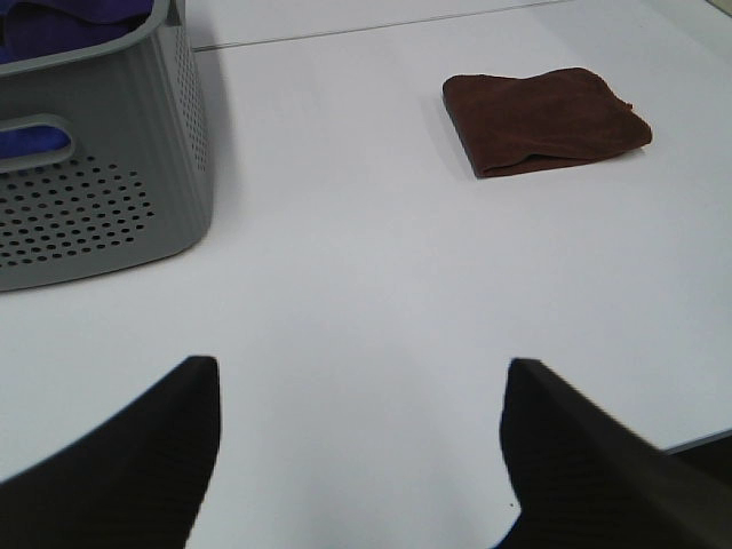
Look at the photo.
Between the spot at pixel (466, 182) and the spot at pixel (729, 208), what's the distance? Answer in a sentence. -> Taking depth into account, the spot at pixel (466, 182) and the spot at pixel (729, 208) are 23.1cm apart.
Do you have the grey basket in sight? Yes or no? -> yes
Find any towel. Give the pixel, then the depth in cm. -> (543, 118), 58.7cm
how far is it the spot at pixel (23, 70) to the spot at pixel (64, 333)
Answer in a sentence. -> The spot at pixel (23, 70) and the spot at pixel (64, 333) sit about 20.1cm from each other.
